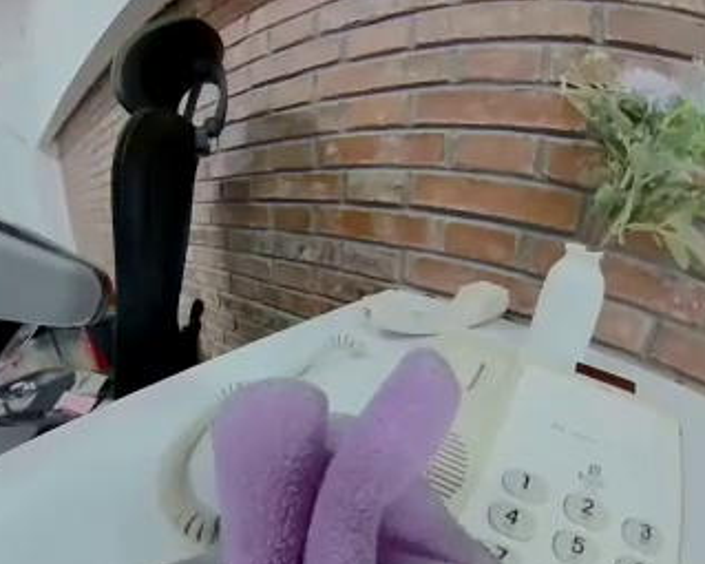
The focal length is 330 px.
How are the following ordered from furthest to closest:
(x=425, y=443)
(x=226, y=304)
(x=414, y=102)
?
(x=226, y=304) → (x=414, y=102) → (x=425, y=443)

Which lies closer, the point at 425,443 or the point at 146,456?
the point at 425,443

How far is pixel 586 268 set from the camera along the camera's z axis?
0.29m

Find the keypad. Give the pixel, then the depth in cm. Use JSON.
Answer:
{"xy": [577, 481], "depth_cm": 11.8}

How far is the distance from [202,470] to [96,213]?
6.300 feet

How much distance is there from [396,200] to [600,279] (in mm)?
318

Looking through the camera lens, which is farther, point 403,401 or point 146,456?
point 146,456

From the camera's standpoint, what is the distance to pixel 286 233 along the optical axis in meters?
0.70

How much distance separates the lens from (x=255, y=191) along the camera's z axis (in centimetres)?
72.8

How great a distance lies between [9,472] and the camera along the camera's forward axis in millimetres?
133

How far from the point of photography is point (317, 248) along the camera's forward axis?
654 millimetres

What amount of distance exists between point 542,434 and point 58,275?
0.729 ft

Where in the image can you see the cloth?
(314, 503)

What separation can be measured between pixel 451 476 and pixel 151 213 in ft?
1.33

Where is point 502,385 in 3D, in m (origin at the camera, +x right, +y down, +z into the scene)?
(0.087, 0.055, 0.178)

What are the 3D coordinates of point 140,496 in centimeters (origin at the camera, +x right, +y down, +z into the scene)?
(-12.1, 11.7, 13.9)

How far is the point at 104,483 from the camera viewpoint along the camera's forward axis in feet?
0.47

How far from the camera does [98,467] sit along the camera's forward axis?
15.4cm

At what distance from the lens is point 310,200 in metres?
0.64
